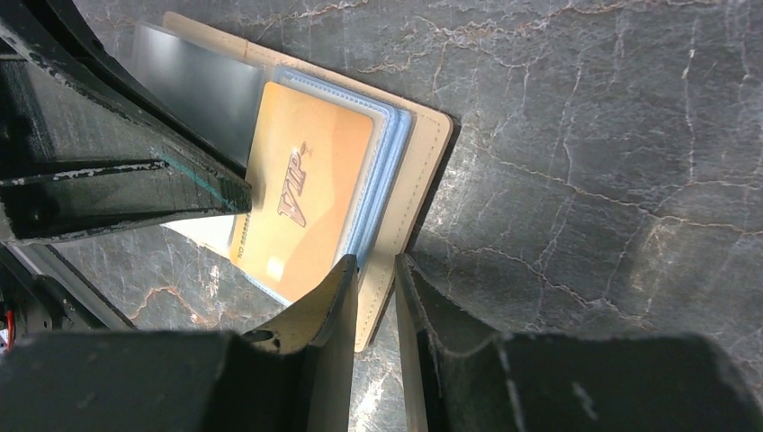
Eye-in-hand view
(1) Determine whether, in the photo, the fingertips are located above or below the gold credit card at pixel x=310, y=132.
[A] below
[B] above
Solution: [A]
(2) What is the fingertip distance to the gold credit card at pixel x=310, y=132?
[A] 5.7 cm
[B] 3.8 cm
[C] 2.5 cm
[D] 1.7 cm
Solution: [A]
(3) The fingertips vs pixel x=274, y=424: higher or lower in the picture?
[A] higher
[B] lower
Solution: [A]
